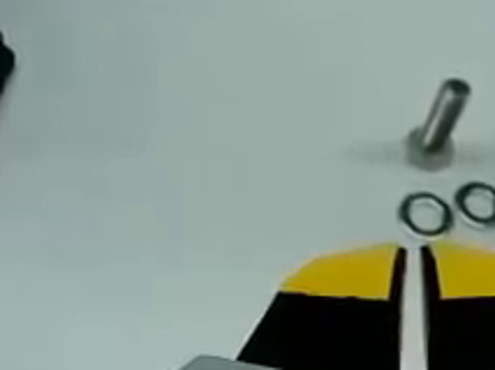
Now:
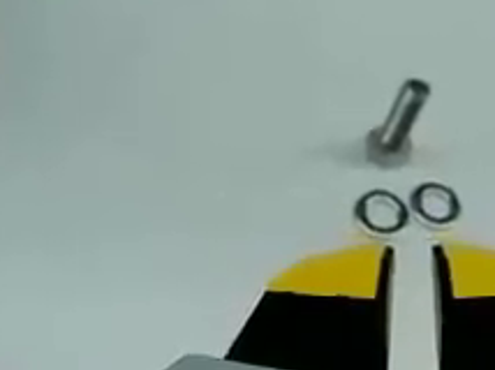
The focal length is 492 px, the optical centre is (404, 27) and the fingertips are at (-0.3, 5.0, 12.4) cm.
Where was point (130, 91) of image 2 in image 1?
[164, 102]
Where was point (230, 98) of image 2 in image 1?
[264, 104]
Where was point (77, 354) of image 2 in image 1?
[109, 362]
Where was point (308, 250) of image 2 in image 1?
[322, 251]
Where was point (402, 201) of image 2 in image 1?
[446, 203]
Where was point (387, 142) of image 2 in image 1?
[428, 143]
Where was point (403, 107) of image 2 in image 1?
[443, 108]
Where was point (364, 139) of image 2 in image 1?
[403, 141]
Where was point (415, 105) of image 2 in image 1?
[455, 105]
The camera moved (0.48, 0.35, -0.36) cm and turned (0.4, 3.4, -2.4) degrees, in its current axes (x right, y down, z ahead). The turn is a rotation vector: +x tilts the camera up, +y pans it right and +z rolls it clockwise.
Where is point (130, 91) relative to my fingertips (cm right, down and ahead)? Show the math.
Same point in image 1: (164, 102)
Lens distortion: too large to triangulate
Depth by eye ≈ 30.5 cm
Right of the camera ≈ -19.2 cm
Down from the camera ≈ 4.5 cm
Offset = (right, down, depth) - fingertips = (-19.2, 4.5, 30.5) - (-0.3, 5.0, 12.4) = (-18.9, -0.5, 18.1) cm
Would closing now pinch that exact spot? no
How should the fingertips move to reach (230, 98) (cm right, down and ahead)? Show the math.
Same point in image 1: (264, 104)
Lens distortion: small
Corrected for the turn = (264, 104) rotated by (-0.4, -3.4, 2.4) degrees = (228, 102)
Parallax in y = 102 - 98 = 4 px, too small to triangulate
Depth by eye ≈ 33.4 cm
Right of the camera ≈ -12.5 cm
Down from the camera ≈ 5.0 cm
Offset = (right, down, depth) - fingertips = (-12.5, 5.0, 33.4) - (-0.3, 5.0, 12.4) = (-12.2, 0.0, 21.0) cm
Would closing now pinch that exact spot? no
